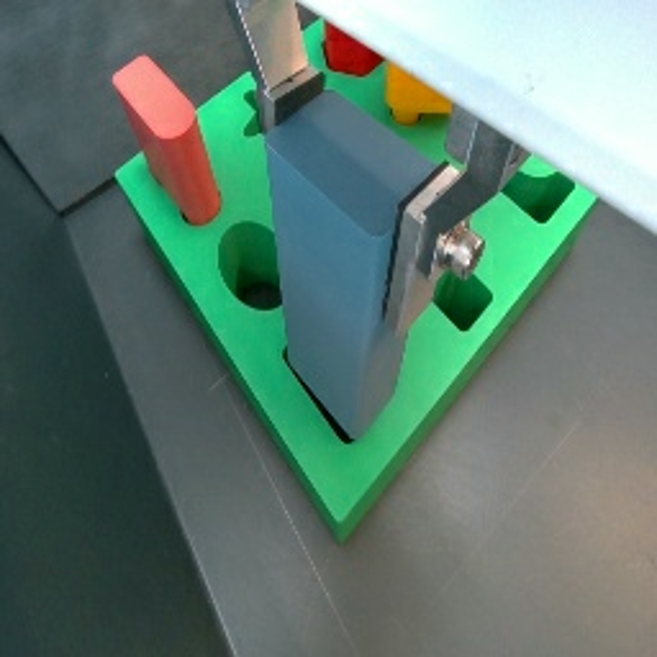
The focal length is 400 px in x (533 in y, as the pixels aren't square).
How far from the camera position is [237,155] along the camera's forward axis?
0.272 meters

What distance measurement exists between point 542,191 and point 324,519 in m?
0.208

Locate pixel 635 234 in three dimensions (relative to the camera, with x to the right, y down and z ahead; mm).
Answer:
(229, -53, 290)

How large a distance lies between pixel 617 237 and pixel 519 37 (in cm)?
29.1

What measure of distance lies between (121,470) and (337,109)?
6.98 inches

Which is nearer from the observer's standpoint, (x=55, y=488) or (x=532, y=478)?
(x=55, y=488)

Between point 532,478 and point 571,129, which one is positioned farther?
point 532,478

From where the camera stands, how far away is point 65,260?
0.292 m

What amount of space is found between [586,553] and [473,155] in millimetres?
197

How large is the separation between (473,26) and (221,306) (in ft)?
0.593

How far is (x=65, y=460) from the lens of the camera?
0.602ft

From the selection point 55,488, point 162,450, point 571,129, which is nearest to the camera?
point 571,129

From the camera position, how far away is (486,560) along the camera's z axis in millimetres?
215

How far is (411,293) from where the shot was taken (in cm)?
12.8

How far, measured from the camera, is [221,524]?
229 mm

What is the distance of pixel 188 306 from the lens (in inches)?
11.34

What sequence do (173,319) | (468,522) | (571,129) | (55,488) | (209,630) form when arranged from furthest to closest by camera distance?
1. (173,319)
2. (468,522)
3. (209,630)
4. (55,488)
5. (571,129)

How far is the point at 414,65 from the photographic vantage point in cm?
7.8

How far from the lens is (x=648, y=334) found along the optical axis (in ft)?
0.850

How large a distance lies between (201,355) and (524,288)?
20.2cm

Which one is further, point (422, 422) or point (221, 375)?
point (221, 375)

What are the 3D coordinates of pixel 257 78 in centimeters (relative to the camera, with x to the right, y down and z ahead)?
(-2.2, -6.5, 13.8)

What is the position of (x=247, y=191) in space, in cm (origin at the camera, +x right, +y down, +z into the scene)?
(-4.7, -6.8, 26.0)
